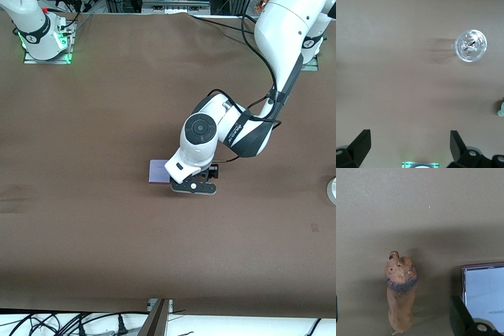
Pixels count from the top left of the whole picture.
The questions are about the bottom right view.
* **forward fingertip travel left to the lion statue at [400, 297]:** 0.027 m
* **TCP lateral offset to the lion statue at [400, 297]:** Right: 0.004 m
